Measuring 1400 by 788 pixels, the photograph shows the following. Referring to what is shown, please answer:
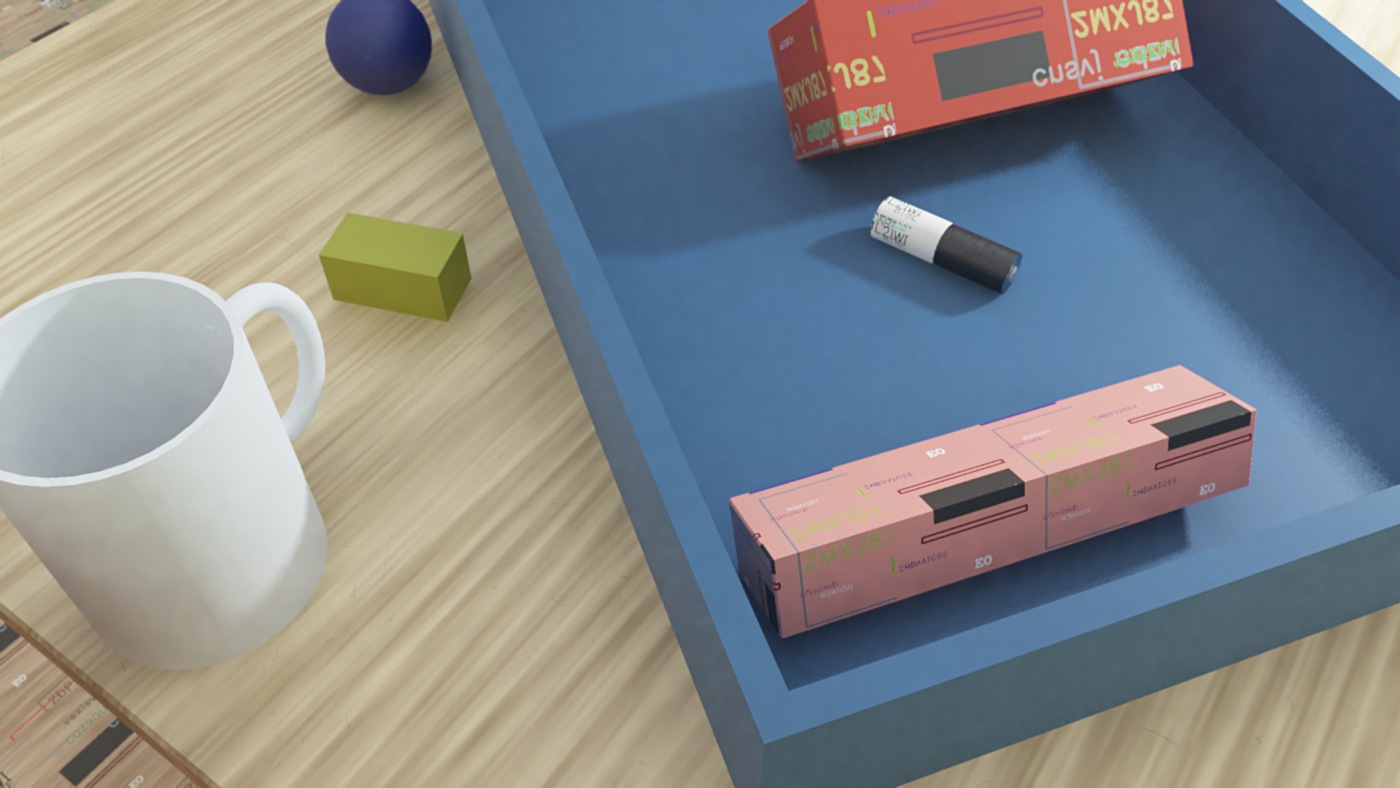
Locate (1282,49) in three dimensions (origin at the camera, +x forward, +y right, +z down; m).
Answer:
(0.598, 0.294, -0.174)

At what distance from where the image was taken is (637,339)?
1.774 feet

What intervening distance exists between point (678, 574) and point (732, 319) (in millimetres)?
176

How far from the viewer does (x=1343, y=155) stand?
0.579 metres

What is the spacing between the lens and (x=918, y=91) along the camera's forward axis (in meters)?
0.563

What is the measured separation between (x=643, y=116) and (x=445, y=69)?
0.125 m

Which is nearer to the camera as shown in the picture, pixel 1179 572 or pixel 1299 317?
pixel 1179 572

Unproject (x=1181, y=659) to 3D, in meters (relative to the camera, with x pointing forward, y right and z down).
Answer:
(0.414, 0.168, 0.093)

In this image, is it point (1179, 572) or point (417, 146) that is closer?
point (1179, 572)

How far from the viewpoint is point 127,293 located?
1.349 feet

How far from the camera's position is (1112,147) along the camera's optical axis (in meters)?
0.632

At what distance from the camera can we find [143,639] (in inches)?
16.51

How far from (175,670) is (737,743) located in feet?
0.698

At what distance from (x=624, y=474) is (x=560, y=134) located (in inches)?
9.82

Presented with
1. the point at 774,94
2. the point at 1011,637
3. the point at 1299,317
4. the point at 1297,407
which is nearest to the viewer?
the point at 1011,637

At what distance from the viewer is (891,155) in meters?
0.627

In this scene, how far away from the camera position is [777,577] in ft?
1.347
